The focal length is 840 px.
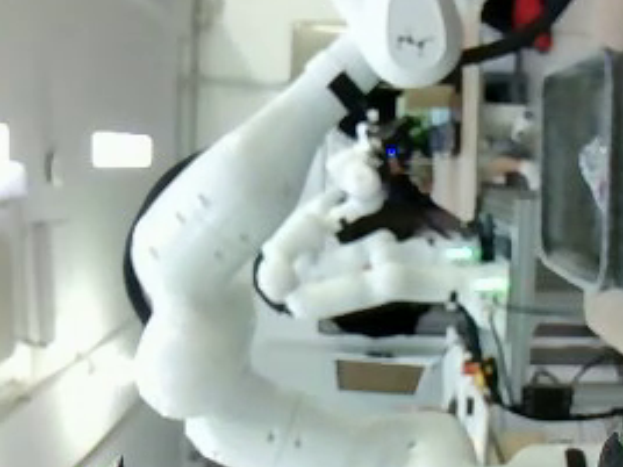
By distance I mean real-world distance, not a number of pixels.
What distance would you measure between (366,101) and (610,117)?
23.1 cm

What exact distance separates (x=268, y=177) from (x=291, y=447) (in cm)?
28.0

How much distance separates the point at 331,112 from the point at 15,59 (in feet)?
9.072

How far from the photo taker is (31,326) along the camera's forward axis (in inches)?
133.71

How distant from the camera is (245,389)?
31.83 inches

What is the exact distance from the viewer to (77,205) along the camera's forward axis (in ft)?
12.666

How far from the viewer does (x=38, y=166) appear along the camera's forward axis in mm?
3458

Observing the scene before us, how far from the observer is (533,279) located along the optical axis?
2329mm

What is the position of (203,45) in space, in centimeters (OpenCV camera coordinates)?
(-73.2, -126.8, 562.4)

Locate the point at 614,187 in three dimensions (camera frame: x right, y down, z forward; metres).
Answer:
(0.261, -0.041, 0.703)

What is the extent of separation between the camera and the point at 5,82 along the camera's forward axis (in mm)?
3159

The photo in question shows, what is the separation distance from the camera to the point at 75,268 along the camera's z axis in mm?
3875

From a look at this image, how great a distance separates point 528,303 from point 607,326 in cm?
138.4

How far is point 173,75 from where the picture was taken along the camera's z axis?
518.8 cm

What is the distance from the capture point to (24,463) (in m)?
3.330

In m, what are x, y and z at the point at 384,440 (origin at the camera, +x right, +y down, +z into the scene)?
(0.077, 0.220, 0.885)
